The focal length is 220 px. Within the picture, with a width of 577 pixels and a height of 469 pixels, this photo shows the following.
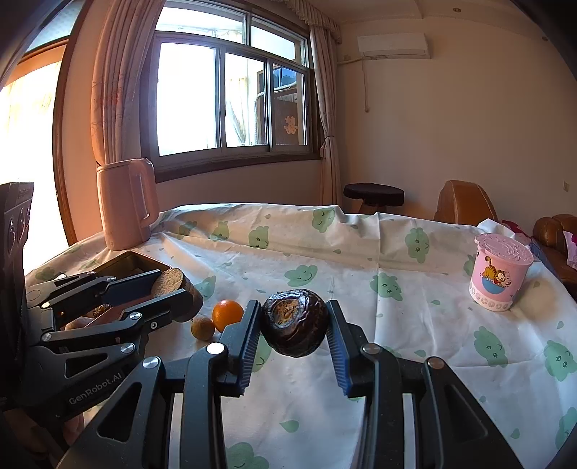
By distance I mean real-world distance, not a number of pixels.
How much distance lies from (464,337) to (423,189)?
2.254 m

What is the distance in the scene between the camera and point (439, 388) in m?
0.049

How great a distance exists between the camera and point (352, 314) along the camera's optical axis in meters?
0.236

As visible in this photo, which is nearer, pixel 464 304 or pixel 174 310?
pixel 174 310

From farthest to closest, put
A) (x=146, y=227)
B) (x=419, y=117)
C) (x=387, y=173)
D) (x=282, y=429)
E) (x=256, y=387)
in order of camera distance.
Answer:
(x=387, y=173)
(x=419, y=117)
(x=146, y=227)
(x=256, y=387)
(x=282, y=429)

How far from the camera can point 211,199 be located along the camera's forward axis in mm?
1397

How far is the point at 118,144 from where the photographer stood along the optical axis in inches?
29.01

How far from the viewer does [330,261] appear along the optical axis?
13.98 inches

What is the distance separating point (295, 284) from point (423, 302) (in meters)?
0.174

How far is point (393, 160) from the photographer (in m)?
2.056

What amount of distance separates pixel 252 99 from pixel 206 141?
0.607 meters

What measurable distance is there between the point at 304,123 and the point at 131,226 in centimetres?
211.1

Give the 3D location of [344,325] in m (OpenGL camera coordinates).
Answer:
(0.024, -0.034, -0.092)

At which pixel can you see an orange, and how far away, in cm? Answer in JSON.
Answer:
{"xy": [227, 314], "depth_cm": 21.0}

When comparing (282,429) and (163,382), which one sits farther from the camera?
(282,429)

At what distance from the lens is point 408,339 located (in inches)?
7.52

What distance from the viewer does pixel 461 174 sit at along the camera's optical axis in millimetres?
1639

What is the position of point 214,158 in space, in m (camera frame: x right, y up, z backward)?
(-0.530, 0.628, -1.387)
